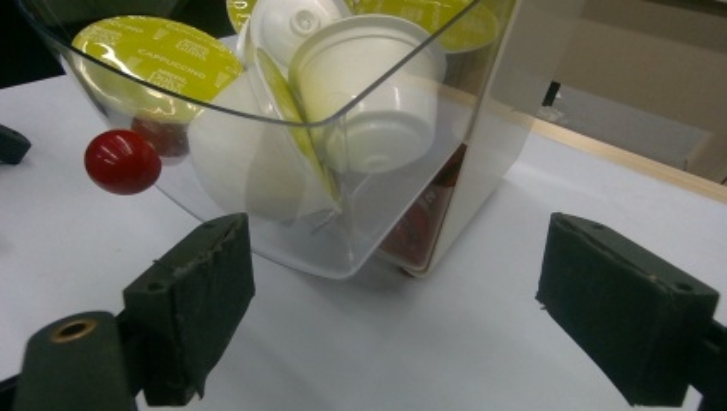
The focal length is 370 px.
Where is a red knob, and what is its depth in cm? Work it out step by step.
Position in the image: (120, 163)
Edge pixels: (99, 186), (146, 139)
Apparent span = √((146 - 99)² + (186 - 139)²) = 66 px
True span ≈ 1.7 cm
Depth = focal length · true span / apparent span = 370 · 1.7 / 66 = 9.5 cm
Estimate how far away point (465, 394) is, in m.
0.175
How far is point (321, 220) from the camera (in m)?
0.109
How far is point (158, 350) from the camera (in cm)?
6.3
